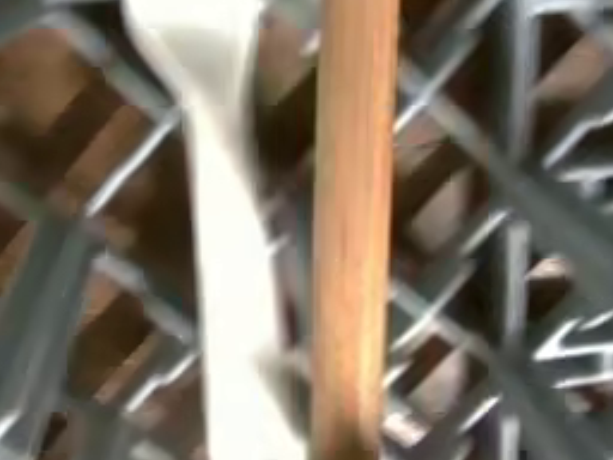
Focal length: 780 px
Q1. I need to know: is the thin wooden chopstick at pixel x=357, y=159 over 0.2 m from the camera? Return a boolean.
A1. false

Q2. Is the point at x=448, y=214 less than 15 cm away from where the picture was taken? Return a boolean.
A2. false

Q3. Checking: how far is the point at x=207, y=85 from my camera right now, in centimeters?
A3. 15.2

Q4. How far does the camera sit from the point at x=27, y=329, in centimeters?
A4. 12.9

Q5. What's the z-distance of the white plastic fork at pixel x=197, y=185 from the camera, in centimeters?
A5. 15.7

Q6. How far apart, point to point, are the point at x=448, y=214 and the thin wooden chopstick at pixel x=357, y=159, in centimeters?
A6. 11.9

